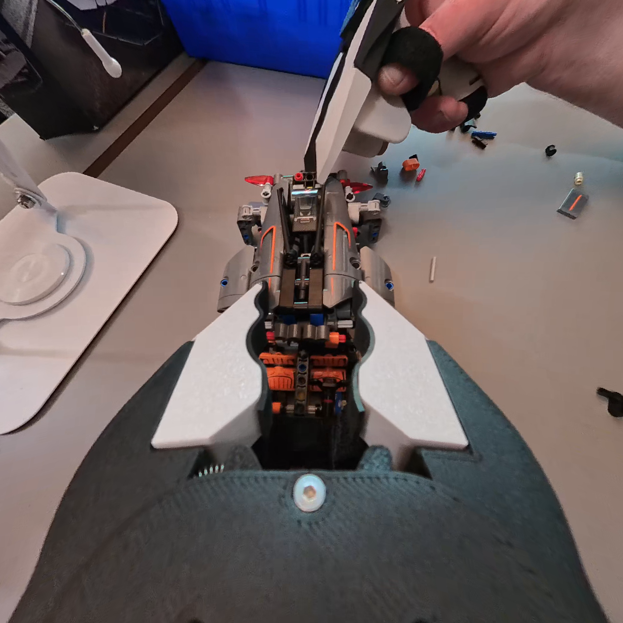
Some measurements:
Q1. how far away is point (x=1, y=118) from the camera in this shot
(Unit: mm) Number only.
A1. 1115

Q2. Depth ordering question: the beige counter at (x=506, y=303) in front of point (x=234, y=40) relative to the camera?
A2. Yes

Q3. Relative to point (x=329, y=245), how far back does point (x=5, y=214) sit? (Unit: mm) Number only.
A3. 102

Q4. whats closer to the camera the blue bin at (x=263, y=30) or the lego model at (x=305, y=270)
A4. lego model

Q5. how far away is point (x=217, y=288) from the camera in this shot
(Unit: mm) Number only.
A5. 225

Q6. Where along the depth axis is point (x=36, y=58), counting from the camera? (Unit: mm) Number only.
A6. 246

